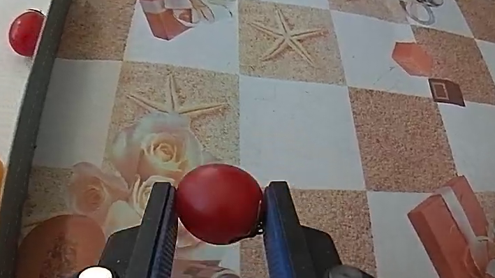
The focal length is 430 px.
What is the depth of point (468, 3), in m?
0.323
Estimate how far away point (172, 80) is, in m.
0.224
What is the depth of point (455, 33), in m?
0.292
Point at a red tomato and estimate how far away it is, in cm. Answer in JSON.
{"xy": [218, 204], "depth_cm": 10.6}
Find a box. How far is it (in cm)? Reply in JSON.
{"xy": [50, 38], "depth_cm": 20.4}
